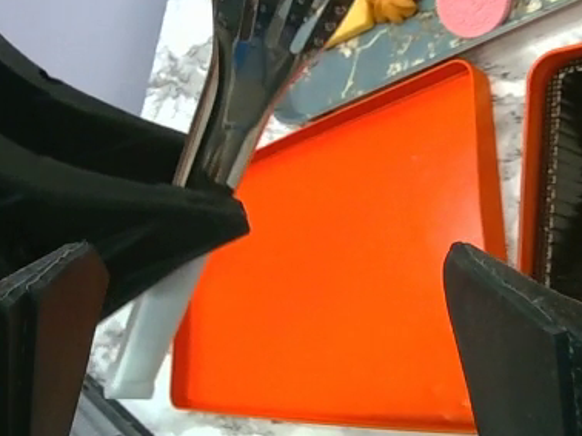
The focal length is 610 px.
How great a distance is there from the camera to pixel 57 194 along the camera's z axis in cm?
18.5

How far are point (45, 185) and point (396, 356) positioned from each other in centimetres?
23.9

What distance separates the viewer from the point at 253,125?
20.7cm

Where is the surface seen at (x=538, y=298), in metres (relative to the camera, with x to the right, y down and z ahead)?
(0.042, 0.014, 0.104)

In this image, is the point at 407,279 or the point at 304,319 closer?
the point at 407,279

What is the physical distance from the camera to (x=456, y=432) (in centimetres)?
30.8

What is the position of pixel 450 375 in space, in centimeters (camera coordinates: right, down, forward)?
(8.5, 8.3, 32.6)

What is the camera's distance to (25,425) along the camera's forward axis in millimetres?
110

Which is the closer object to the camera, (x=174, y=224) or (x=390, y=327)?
(x=174, y=224)

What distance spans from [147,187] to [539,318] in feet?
0.486

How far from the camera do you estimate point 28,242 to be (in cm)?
19.7

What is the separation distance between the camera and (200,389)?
0.513m

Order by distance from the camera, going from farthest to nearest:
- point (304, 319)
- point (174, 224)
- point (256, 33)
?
point (304, 319) > point (174, 224) > point (256, 33)

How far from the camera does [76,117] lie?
0.226 meters

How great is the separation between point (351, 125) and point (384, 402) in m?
0.184

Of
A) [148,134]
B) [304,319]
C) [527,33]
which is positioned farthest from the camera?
[304,319]

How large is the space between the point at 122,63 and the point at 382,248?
1.648ft

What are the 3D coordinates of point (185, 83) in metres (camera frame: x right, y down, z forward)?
(-0.114, -0.145, 0.644)

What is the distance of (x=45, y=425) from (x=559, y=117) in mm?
226

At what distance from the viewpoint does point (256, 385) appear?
45.6cm

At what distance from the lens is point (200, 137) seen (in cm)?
21.4

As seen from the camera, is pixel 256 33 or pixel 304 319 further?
pixel 304 319

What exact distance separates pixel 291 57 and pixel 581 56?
131 millimetres
